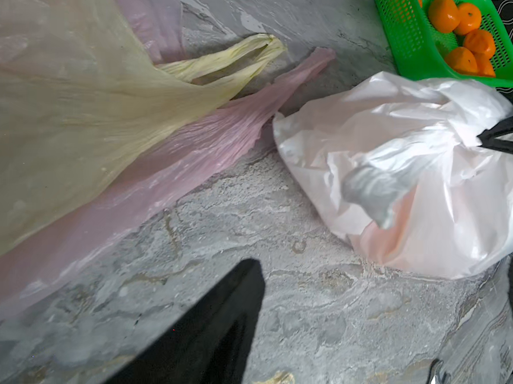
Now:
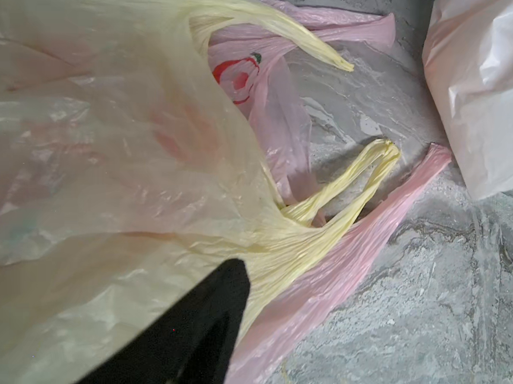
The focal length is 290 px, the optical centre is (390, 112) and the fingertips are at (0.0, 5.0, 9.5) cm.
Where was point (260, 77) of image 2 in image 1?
out of view
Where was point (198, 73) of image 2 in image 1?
out of view
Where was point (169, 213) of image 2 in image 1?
out of view
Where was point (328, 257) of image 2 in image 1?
[211, 121]
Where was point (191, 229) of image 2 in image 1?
[25, 62]
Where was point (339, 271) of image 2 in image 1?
[225, 130]
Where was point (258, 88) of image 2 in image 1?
out of view
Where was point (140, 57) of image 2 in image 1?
out of view
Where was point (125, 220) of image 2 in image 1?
out of view
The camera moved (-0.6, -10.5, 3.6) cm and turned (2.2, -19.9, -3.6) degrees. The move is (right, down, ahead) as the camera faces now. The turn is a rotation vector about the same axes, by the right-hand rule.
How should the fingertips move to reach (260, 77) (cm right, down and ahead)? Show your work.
Match in image 1: out of view, so can't triangulate
Estimated depth ≈ 29.0 cm
Right of the camera ≈ -12.9 cm
Down from the camera ≈ -3.3 cm
From the fingertips = (right, down, depth) − fingertips = (-12.9, -3.3, 29.0) − (0.0, 5.0, 9.5) = (-12.9, -8.3, 19.5) cm
Between the fingers? no
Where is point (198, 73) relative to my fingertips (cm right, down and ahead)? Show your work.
Match in image 1: out of view, so can't triangulate
Estimated depth ≈ 22.6 cm
Right of the camera ≈ -14.9 cm
Down from the camera ≈ -2.9 cm
From the fingertips = (right, down, depth) − fingertips = (-14.9, -2.9, 22.6) − (0.0, 5.0, 9.5) = (-14.9, -7.9, 13.1) cm
Between the fingers? no
